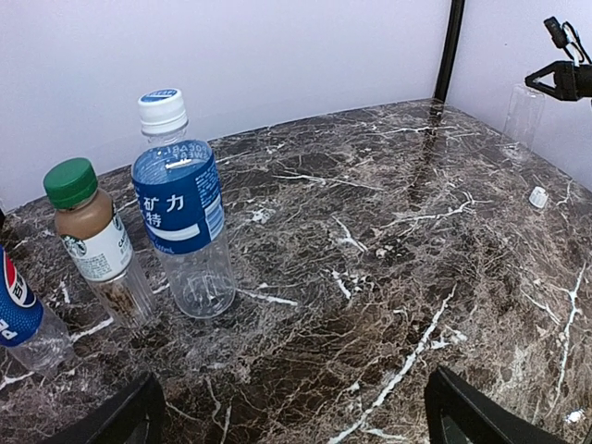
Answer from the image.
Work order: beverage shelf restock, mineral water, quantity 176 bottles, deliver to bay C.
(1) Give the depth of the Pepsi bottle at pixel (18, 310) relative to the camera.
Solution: Maybe 18.0 cm.
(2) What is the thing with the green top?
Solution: It is a bottle with a brown upper part and a pale label.
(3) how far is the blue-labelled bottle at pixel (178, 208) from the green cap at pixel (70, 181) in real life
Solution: Close to 7.9 cm.
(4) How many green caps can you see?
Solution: There is one green cap.
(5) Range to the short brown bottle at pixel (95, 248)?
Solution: About 20.7 cm.
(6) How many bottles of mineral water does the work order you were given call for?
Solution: 176 bottles
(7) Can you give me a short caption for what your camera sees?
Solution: Drink bottles stand on a dark marble-patterned table while a black gripper reaches in from the far right.
